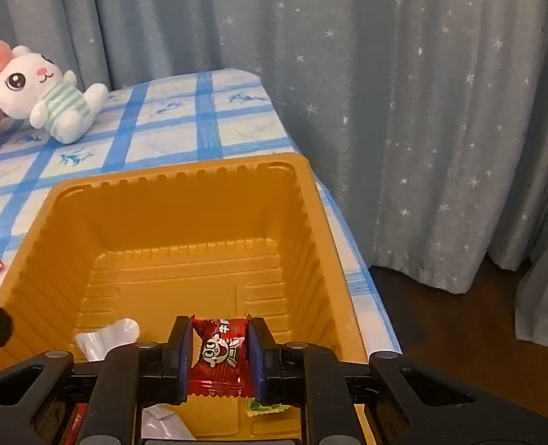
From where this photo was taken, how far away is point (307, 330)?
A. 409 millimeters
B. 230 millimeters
B
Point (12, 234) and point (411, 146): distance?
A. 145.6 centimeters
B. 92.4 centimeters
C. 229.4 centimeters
B
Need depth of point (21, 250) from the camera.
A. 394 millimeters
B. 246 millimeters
B
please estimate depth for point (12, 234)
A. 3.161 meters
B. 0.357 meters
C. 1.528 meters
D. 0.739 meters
B
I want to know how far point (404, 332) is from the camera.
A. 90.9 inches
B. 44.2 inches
B
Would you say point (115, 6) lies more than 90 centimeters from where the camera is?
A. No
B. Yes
A
